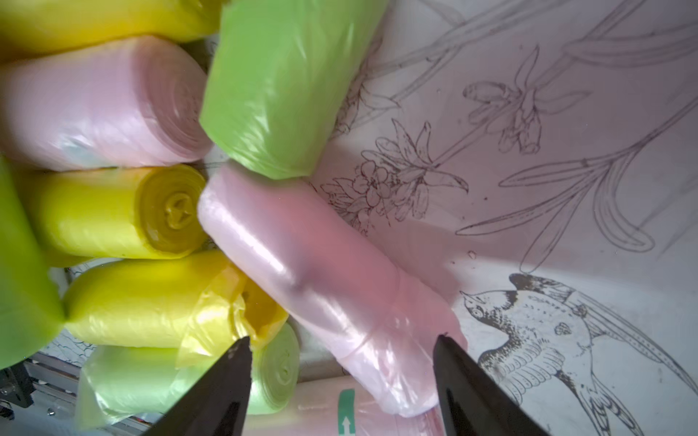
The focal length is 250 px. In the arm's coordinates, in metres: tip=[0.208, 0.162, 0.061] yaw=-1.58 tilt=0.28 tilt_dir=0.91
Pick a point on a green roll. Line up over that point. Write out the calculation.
Green roll: at (294, 46)
Spot straight below the gripper: (351, 330)
Error right in the picture ≈ -0.020 m
Error up in the picture ≈ 0.102 m
Picture right, in the arm's axes = (cos(yaw), sin(yaw)) = (cos(-1.58), sin(-1.58)) = (-0.009, -1.000)
Picture up, in the arm's axes = (-sin(yaw), cos(yaw)) = (1.000, -0.009)
Move = error right × picture right + error up × picture up = -0.020 × (-0.009, -1.000) + 0.102 × (1.000, -0.009) = (0.102, 0.019) m
Goal = tip + move = (0.208, 0.162) + (0.102, 0.019) = (0.310, 0.181) m
Distance to move = √(0.102² + 0.019²) = 0.104 m
Lined up before the move (within 0.02 m)? 0.104 ≥ 0.02, so no
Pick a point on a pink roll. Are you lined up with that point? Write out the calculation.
Pink roll: at (100, 106)
Spot straight below the gripper: (351, 330)
Error right in the picture ≈ -0.104 m
Error up in the picture ≈ 0.087 m
Picture right, in the arm's axes = (cos(yaw), sin(yaw)) = (cos(-1.58), sin(-1.58)) = (-0.009, -1.000)
Picture up, in the arm's axes = (-sin(yaw), cos(yaw)) = (1.000, -0.009)
Move = error right × picture right + error up × picture up = -0.104 × (-0.009, -1.000) + 0.087 × (1.000, -0.009) = (0.088, 0.103) m
Goal = tip + move = (0.208, 0.162) + (0.088, 0.103) = (0.296, 0.265) m
Distance to move = √(0.088² + 0.103²) = 0.135 m
Lined up (within 0.02 m)? 0.135 ≥ 0.02, so no
